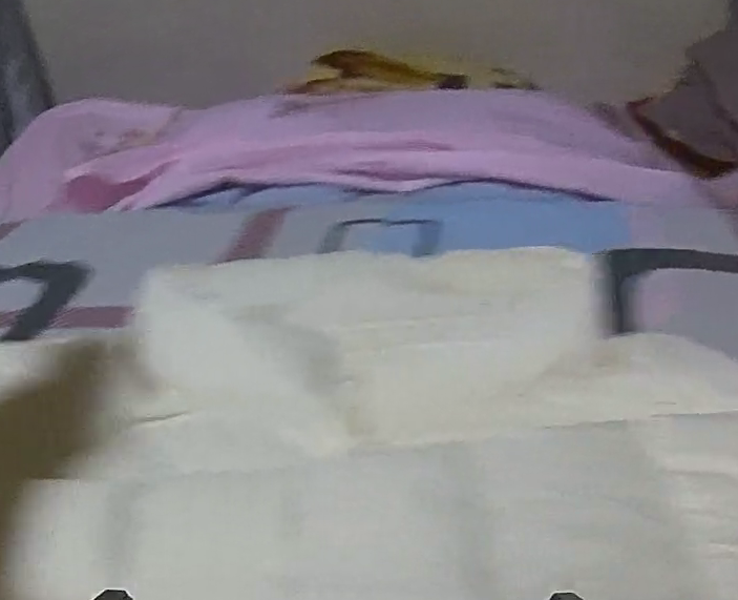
Looking at this photo, is the spot at pixel x=188, y=327 farther from the camera than the spot at pixel x=446, y=489?
Answer: yes
From where the camera stands, is the spot at pixel x=117, y=267 or the spot at pixel x=306, y=460 closer? Tell me briefly.
Answer: The spot at pixel x=306, y=460 is closer to the camera.
I need to know: is the spot at pixel x=480, y=253 nearer the camera than the spot at pixel x=159, y=67 is?
Answer: yes
Checking: how far is the spot at pixel x=480, y=253 from the spot at pixel x=159, y=67? Tell me briefly.
Answer: About 163.2 cm apart.
At what distance from the camera does the spot at pixel x=196, y=255 appear? Tell me briefly.
Answer: Roughly 50.7 cm.
